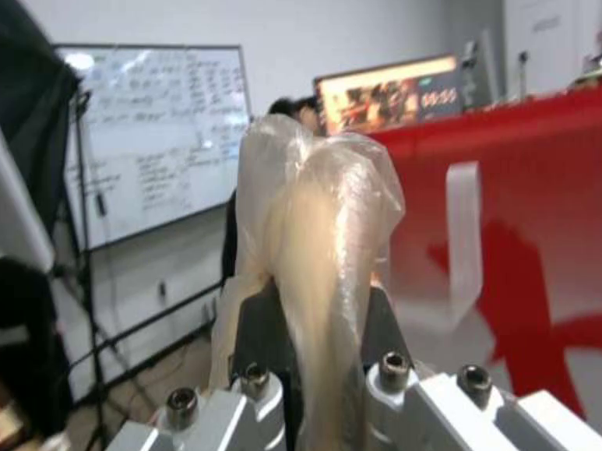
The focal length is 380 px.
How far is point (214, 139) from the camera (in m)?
2.815
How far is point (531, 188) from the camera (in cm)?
30.5
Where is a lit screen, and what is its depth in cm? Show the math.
Position in the image: (389, 103)
Opposite edges: (322, 108), (461, 83)
Span in pixels = √((461 − 322)² + (108 − 83)²) = 141 px
Actual span ≈ 58.2 cm
Distance = focal length × actual span / span in pixels = 380 × 58.2 / 141 = 156.9 cm
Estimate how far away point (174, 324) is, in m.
2.869
